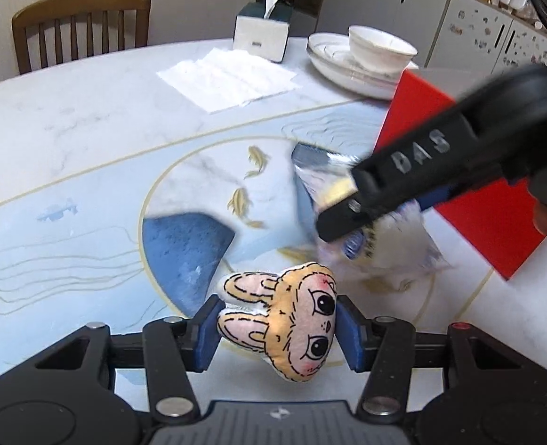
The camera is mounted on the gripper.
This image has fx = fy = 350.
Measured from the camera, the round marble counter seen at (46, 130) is 32.6 centimeters away.
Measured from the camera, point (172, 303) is 22.0 centimeters away.
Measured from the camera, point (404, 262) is 18.4 centimeters away.
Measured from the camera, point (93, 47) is 96.2 centimeters away.
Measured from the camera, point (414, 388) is 19.9 centimeters away.
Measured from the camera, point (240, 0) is 120.8 centimeters away.
